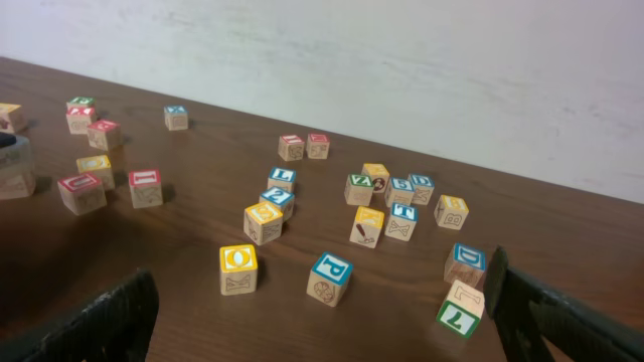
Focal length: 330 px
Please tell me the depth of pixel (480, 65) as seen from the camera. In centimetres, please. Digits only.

52.1

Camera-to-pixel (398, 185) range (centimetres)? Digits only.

42.3

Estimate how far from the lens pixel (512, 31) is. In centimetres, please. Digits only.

49.0

